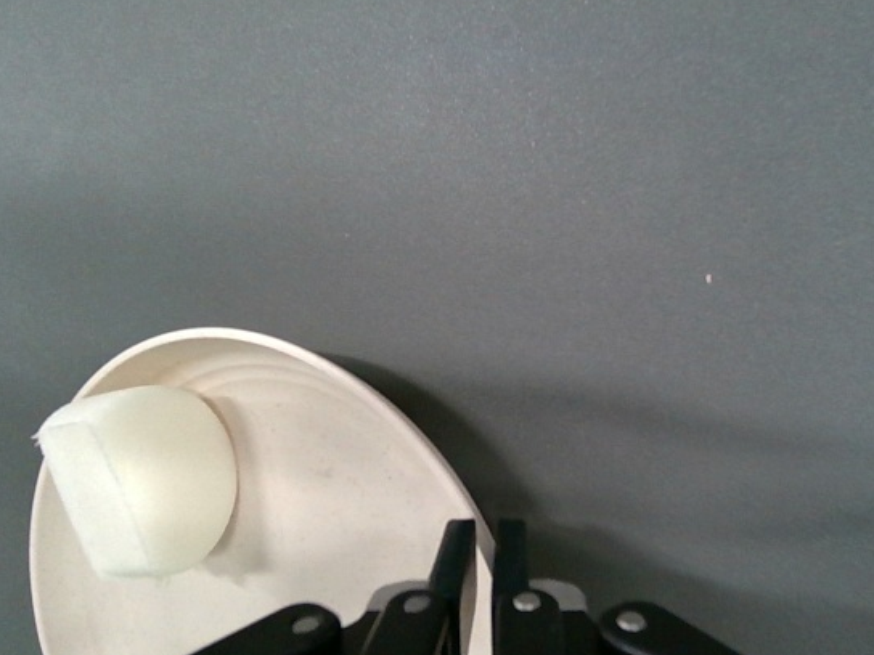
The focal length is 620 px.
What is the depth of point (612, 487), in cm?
17.8
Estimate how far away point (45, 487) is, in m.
0.22
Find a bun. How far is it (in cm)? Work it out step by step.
Position in the image: (147, 477)
Edge pixels: (112, 392), (188, 569)
Apparent size = sqrt((188 - 112)**2 + (569 - 392)**2) = 193 px
True size ~ 6.0 cm
Depth = focal length * true size / apparent size = 620 * 6.0 / 193 = 19.3 cm
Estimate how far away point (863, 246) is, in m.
0.15
